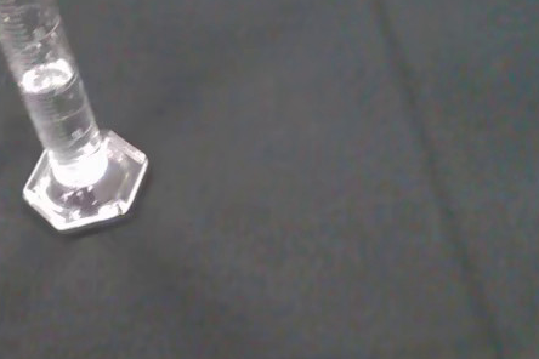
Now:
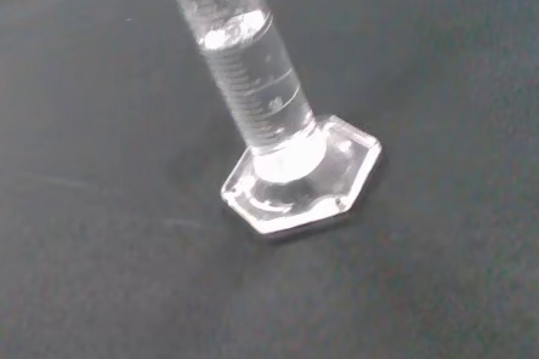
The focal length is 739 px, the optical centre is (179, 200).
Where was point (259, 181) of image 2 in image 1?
[55, 183]
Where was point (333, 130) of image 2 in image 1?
[111, 144]
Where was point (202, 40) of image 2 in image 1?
[22, 83]
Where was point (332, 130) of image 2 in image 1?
[110, 144]
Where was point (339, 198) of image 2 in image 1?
[119, 203]
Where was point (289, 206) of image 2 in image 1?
[80, 207]
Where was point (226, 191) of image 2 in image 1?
[27, 191]
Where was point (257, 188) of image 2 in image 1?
[54, 190]
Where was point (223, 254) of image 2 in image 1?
[28, 245]
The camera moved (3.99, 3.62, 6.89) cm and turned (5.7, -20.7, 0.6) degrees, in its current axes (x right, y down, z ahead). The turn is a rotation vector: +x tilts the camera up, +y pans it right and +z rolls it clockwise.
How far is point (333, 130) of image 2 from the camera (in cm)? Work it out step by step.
Same point in image 1: (111, 144)
Lens distortion: small
Without the rotation = (111, 144) rotated by (-5.7, 20.7, -0.6) degrees = (383, 217)
Shift in y = 217 - 130 = 87 px
Pixels from centre = 217 - 200 = 17 px
Depth = (focal length * move down - pixels from centre * move ahead) / shift = (739 * 3.62 - 17 * 6.89) / 87 = (2675.18 - 117.13) / 87 = 2558.05 / 87 = 29.4 cm
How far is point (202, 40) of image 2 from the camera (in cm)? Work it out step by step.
Same point in image 1: (22, 83)
Lens distortion: small
Without the rotation = (22, 83) rotated by (-5.7, 20.7, -0.6) degrees = (292, 159)
Shift in y = 159 - 40 = 119 px
Pixels from centre = 159 - 200 = -41 px
Depth = (focal length * move down - pixels from centre * move ahead) / shift = (739 * 3.62 - (-41) * 6.89) / 119 = (2675.18 - (-282.49)) / 119 = 2957.67 / 119 = 24.9 cm
